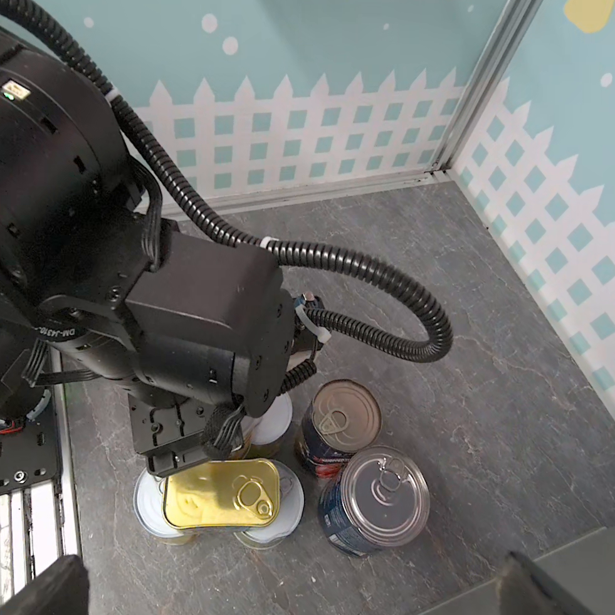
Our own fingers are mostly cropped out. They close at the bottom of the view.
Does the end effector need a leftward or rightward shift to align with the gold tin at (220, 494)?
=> left
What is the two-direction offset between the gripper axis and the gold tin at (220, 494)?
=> 0.060 metres to the left, then 0.190 metres down
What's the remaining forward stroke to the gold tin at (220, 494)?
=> 0.214 metres
